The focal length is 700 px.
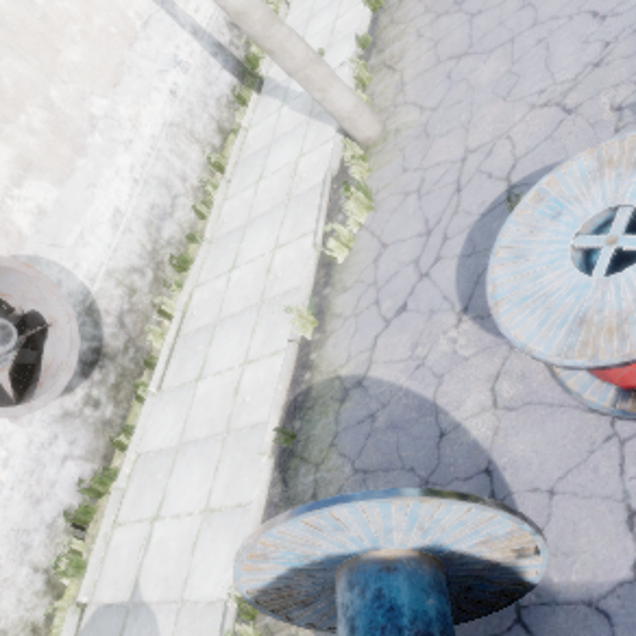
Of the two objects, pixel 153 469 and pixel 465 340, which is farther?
pixel 153 469

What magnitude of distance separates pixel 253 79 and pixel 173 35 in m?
1.87

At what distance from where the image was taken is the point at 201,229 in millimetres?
12924

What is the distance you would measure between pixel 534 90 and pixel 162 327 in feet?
23.2

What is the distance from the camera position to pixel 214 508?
328 inches

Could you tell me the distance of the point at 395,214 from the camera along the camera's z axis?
8772mm

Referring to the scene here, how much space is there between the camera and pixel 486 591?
16.6 feet

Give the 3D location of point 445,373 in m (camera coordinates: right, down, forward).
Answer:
(1.24, 0.51, 6.83)

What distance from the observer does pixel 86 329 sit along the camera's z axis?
10929 millimetres

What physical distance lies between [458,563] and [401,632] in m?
0.70

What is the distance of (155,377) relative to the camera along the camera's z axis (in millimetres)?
10872

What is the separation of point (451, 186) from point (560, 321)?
3590 millimetres

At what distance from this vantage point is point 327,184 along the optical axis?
10189 millimetres

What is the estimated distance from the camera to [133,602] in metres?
8.51

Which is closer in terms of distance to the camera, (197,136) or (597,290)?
(597,290)

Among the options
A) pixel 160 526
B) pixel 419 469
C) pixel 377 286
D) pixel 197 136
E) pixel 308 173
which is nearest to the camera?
pixel 419 469

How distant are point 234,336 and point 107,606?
3.74 m

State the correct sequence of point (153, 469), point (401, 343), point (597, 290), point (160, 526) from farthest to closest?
point (153, 469) → point (160, 526) → point (401, 343) → point (597, 290)

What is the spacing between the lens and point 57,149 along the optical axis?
37.3 ft

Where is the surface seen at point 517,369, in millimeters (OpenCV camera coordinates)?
(1775, 431, 6248)

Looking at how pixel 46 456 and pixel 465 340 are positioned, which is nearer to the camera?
pixel 465 340

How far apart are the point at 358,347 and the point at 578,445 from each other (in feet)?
9.86

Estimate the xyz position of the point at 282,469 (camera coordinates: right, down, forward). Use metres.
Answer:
(-0.39, 1.63, 7.83)
